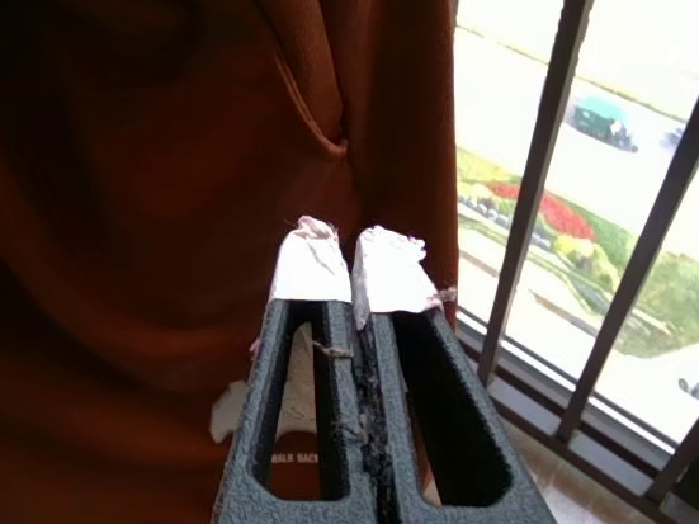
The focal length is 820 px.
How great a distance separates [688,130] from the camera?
71.7 centimetres

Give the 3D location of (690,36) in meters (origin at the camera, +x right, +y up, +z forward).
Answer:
(0.277, 0.184, 0.700)

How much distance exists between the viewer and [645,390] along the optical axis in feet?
3.371

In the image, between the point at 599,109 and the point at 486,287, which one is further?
the point at 486,287

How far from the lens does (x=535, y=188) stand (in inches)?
34.39

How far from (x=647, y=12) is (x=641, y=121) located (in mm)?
110

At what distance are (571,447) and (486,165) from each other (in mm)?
379

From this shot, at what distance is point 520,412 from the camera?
41.98 inches

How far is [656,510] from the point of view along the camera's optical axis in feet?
3.278

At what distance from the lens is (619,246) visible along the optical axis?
903mm

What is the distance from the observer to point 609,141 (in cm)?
82.1

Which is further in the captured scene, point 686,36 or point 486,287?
point 486,287

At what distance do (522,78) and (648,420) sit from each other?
48.1 centimetres

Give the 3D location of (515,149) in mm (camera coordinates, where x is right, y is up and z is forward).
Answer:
(178, 122, 915)

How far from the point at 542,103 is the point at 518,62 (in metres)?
0.057

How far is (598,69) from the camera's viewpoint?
776 millimetres

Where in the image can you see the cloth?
[33, 202]
